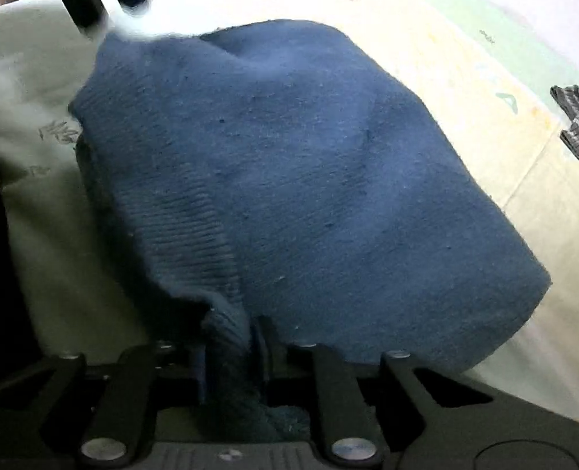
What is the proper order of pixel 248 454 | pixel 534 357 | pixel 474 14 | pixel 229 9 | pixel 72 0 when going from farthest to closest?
pixel 474 14 > pixel 229 9 > pixel 534 357 > pixel 72 0 > pixel 248 454

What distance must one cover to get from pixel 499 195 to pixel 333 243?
0.783ft

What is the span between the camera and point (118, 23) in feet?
1.099

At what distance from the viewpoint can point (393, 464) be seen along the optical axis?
5.5cm

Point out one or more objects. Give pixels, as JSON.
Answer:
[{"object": "sweater", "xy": [291, 170]}]

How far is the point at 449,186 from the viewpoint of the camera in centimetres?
18.3

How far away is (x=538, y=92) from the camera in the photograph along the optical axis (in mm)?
470

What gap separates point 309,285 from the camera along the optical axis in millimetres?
147

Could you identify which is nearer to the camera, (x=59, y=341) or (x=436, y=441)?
(x=436, y=441)

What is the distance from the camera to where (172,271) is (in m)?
0.133

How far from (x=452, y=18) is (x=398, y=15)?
0.114 metres

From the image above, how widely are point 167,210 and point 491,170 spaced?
0.992ft

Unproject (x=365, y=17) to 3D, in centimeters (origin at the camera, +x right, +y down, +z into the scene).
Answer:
(9.4, -24.9, 44.4)

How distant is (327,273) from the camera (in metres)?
0.150

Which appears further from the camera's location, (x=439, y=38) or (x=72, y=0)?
(x=439, y=38)

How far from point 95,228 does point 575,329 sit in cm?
34.1

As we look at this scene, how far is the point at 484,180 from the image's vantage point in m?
0.332

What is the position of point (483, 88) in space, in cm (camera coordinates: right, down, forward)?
(22.4, -16.2, 42.8)
